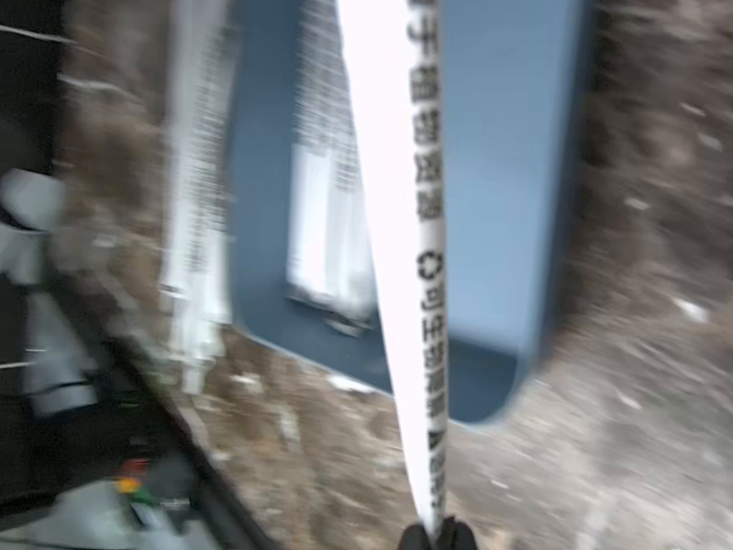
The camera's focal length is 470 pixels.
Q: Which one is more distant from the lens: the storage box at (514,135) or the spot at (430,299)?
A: storage box at (514,135)
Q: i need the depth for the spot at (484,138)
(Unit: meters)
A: 0.205
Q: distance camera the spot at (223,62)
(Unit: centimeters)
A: 33.0
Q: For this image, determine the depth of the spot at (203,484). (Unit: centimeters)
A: 40.2
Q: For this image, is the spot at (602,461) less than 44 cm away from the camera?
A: yes
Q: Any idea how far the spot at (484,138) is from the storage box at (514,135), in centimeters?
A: 1.5
